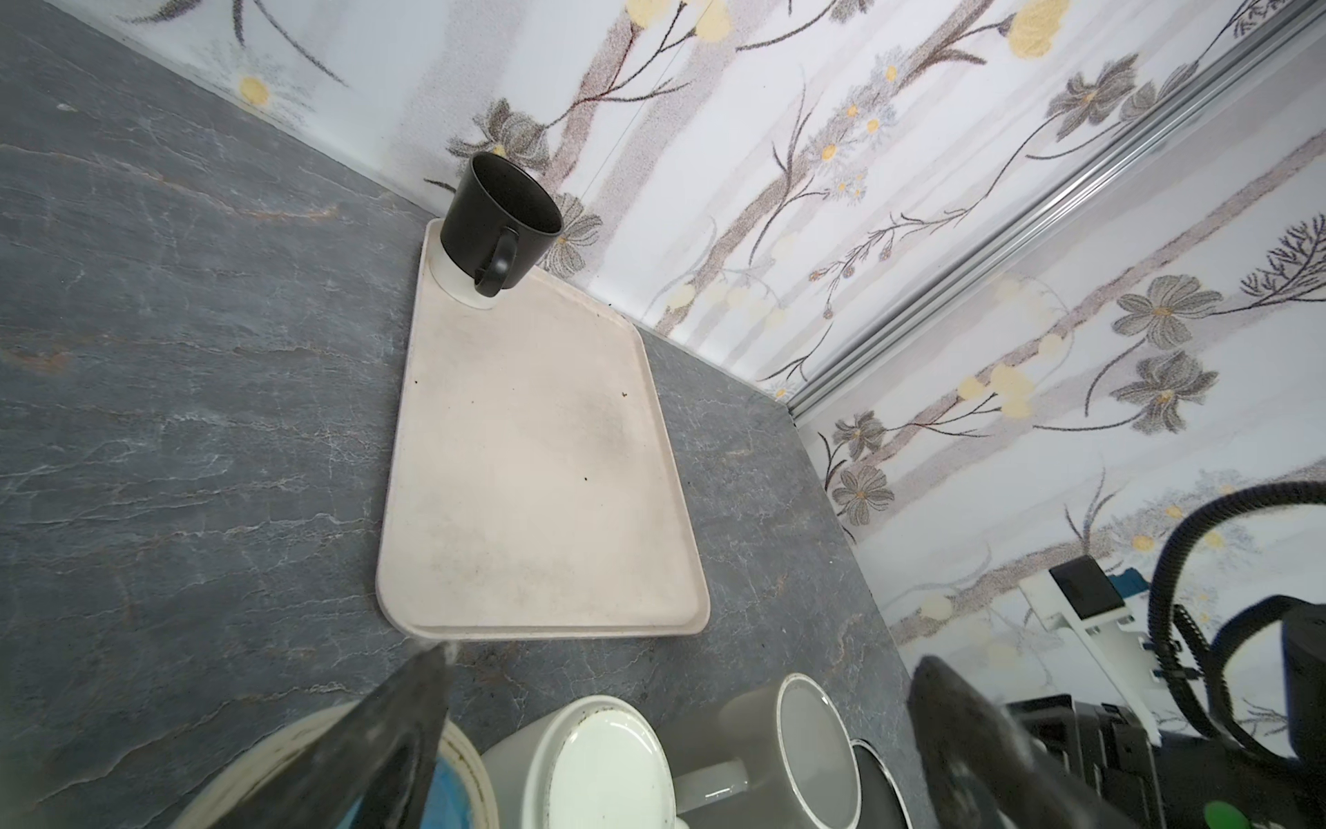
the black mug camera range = 36.6cm
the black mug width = 10.8cm
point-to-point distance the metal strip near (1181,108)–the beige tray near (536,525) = 100.3cm
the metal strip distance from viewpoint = 65.7cm
